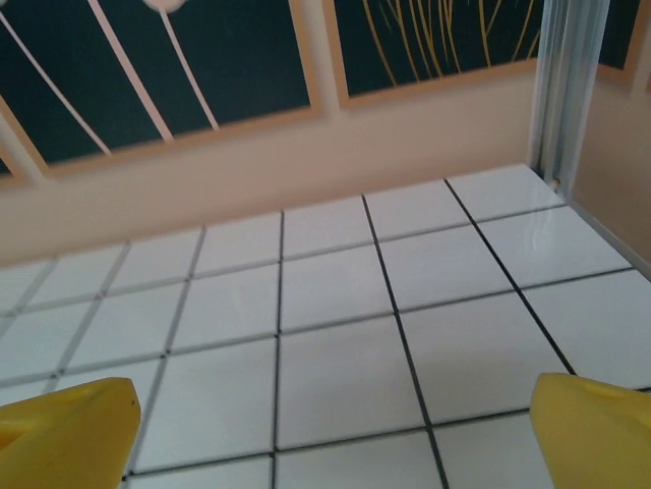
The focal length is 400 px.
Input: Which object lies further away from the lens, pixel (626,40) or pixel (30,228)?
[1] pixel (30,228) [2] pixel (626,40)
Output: [1]
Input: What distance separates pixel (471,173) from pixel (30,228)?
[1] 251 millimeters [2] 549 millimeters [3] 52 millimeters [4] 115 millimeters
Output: [2]
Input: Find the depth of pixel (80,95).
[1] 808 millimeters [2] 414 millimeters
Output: [2]
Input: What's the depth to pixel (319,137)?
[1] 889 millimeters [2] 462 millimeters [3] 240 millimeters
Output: [2]
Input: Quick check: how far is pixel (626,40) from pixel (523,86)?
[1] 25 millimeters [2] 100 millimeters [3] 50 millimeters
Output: [2]
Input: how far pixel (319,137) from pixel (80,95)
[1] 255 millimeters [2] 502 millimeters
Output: [1]
